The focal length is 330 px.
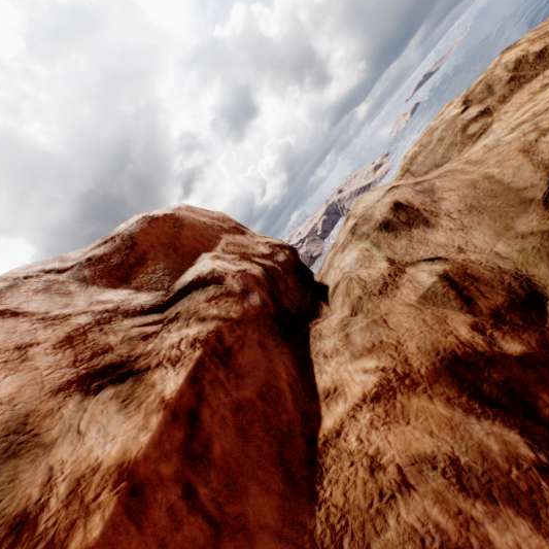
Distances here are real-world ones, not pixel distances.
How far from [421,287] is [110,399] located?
12.1 ft

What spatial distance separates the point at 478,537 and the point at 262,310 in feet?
9.05

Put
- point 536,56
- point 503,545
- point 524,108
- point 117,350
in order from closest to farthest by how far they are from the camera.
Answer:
point 503,545
point 117,350
point 524,108
point 536,56

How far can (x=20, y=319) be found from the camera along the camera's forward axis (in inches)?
156

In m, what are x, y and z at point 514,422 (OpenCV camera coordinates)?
(2.12, 1.31, 2.83)

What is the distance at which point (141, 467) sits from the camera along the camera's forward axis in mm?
2318

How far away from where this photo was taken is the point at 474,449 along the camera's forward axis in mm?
2645

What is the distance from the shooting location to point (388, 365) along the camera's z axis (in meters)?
3.42

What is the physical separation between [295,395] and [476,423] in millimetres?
1640

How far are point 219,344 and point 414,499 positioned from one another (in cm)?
211

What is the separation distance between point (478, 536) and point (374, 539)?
0.66 meters

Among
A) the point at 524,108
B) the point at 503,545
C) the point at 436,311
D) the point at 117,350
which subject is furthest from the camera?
the point at 524,108

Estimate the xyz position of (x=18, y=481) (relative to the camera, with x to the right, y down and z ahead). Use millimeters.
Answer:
(-1753, 1419, 2372)

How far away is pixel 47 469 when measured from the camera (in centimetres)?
241

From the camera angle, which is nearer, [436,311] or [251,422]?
[251,422]

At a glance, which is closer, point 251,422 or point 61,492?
point 61,492

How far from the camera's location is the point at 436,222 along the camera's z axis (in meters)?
5.27

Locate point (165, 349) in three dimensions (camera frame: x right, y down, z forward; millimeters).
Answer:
(-1103, 763, 3421)

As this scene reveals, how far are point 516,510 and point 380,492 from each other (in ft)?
3.09

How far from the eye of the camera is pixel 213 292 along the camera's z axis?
4122mm

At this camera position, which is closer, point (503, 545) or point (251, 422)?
point (503, 545)

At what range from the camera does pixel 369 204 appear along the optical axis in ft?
23.0

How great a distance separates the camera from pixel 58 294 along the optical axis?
4.54m
